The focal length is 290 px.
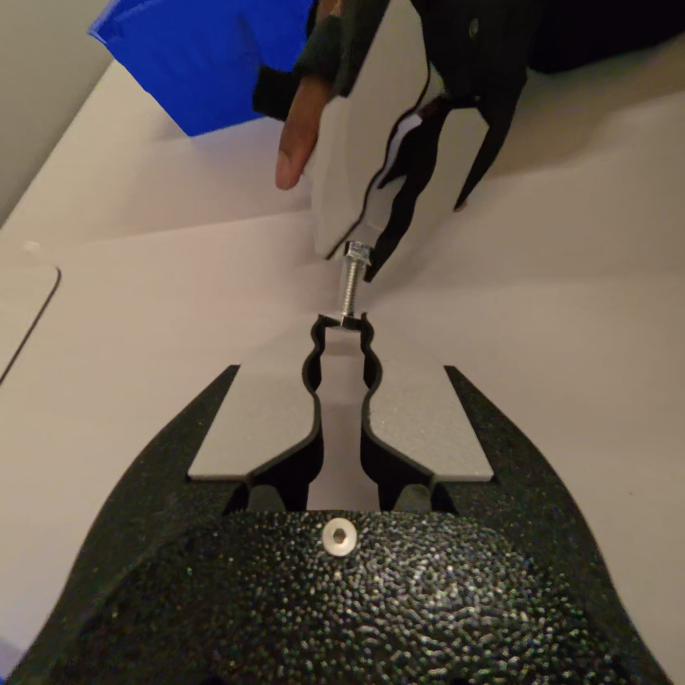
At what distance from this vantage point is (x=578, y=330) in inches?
5.68

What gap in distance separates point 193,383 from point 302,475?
161 mm

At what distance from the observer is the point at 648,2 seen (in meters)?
0.174

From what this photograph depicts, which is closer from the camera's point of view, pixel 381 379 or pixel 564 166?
pixel 381 379

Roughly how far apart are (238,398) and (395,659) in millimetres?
64

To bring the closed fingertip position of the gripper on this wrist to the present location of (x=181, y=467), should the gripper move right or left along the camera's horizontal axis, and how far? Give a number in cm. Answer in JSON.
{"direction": "left", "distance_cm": 3.6}

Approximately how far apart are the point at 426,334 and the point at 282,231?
0.147 meters

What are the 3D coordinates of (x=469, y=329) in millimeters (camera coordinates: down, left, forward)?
(-7, -71, 160)

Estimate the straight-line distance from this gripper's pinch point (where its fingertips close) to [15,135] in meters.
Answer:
0.621

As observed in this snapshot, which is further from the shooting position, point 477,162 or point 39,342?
point 39,342

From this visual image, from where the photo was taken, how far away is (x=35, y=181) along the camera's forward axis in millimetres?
428

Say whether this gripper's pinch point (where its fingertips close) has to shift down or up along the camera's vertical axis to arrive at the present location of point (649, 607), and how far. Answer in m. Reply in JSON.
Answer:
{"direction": "down", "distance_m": 0.105}

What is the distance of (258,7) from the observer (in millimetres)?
232

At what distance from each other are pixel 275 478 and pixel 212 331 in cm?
17.5

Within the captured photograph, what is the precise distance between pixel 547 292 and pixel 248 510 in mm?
173

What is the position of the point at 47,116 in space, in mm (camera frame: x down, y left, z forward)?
(-356, 464, 452)

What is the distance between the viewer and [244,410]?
0.079m

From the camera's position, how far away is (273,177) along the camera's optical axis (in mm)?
264

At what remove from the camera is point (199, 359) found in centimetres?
20.9

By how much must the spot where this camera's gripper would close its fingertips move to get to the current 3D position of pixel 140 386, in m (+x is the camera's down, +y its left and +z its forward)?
(0.043, 0.151, 0.071)

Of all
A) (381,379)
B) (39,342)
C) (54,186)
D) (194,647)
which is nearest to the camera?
(194,647)

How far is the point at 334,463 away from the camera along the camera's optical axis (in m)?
0.154

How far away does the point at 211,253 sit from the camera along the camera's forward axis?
0.819 feet

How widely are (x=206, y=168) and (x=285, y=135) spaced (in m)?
0.229

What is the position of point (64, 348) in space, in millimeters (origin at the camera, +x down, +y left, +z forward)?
(6, 249, 258)

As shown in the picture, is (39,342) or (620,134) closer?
(620,134)

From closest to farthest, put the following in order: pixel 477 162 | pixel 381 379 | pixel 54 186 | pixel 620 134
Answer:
pixel 381 379, pixel 477 162, pixel 620 134, pixel 54 186
